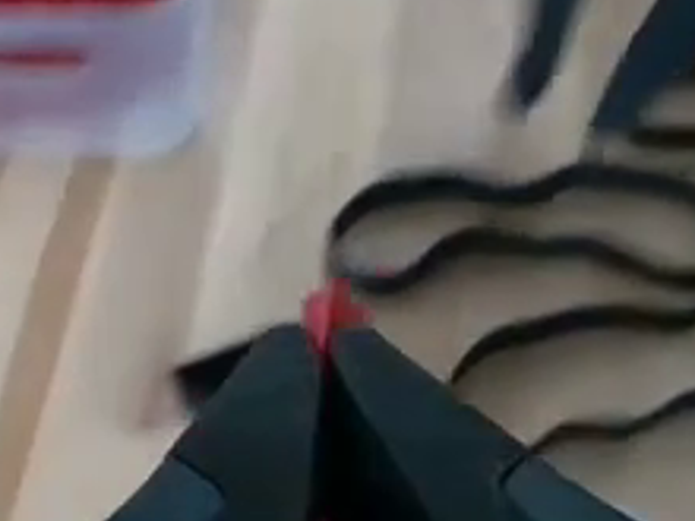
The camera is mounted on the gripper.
The picture puts the point at 664,311 at a depth of 36 centimeters.
The point at 270,112 sits 41 centimeters from the camera.
From the point at 668,288 to the point at 412,99 it is 12 centimeters.
The picture puts the point at 668,288 at a depth of 37 centimeters.
When the point at 412,99 and the point at 52,456 are compared by camera distance, the farther is the point at 412,99.
Taking depth into account, the point at 664,311 and the point at 175,481 are 31 centimeters apart.
